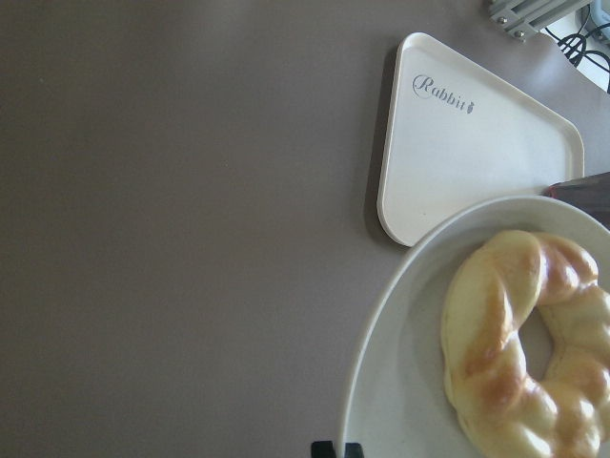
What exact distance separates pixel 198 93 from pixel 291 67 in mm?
88

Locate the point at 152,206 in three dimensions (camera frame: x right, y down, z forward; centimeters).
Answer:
(-10.6, -1.7, 30.6)

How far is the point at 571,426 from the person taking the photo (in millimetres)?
183

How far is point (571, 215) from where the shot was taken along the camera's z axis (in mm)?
213

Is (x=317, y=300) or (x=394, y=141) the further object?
(x=394, y=141)

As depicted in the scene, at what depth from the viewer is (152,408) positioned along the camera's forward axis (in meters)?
0.288

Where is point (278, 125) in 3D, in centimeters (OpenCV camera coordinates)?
(-2.2, -8.7, 36.3)

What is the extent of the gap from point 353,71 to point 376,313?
0.934 ft

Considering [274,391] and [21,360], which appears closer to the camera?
[21,360]

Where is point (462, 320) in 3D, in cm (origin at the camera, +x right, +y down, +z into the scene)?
(6.7, 3.8, 19.0)

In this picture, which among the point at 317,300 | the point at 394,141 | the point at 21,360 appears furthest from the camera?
the point at 394,141

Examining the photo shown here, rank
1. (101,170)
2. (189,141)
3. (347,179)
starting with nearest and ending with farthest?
(101,170), (189,141), (347,179)

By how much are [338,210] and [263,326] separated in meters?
0.118

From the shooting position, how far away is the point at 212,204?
327 millimetres

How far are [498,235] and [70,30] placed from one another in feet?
0.971

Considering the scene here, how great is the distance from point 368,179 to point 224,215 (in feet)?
0.462

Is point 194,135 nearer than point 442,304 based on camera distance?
No

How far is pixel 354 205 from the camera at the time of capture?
38.9 centimetres

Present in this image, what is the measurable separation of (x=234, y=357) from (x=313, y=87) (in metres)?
0.232

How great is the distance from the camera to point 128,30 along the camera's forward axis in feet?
1.030

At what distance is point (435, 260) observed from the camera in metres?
0.200

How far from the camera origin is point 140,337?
29.1cm

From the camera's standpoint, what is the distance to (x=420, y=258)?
196 millimetres
